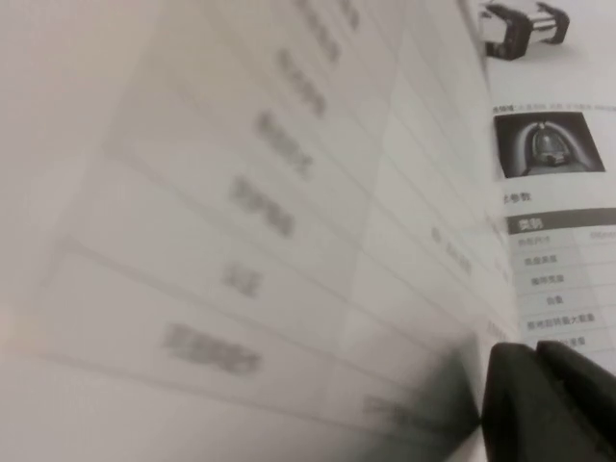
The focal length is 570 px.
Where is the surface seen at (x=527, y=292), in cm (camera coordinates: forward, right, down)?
(24.4, 9.2, 2.5)

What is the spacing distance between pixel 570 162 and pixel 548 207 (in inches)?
1.26

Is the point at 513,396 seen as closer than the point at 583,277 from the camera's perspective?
Yes

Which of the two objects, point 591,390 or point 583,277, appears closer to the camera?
point 591,390

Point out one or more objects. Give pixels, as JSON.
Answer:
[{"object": "page", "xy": [193, 242]}]

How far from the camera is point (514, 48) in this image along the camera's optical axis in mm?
318

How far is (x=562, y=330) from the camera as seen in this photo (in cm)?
23.7

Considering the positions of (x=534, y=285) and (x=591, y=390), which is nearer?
(x=591, y=390)

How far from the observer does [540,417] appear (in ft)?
0.29

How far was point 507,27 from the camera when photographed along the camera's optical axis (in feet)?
1.07

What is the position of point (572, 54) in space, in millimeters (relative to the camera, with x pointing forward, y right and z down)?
(322, 145, -99)

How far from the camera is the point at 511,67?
0.31 m

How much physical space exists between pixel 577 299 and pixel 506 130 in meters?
0.09

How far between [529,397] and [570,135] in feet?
0.77

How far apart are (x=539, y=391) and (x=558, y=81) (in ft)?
0.85

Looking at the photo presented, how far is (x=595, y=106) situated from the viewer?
0.30 metres

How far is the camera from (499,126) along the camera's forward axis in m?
0.29

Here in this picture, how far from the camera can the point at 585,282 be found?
9.81 inches
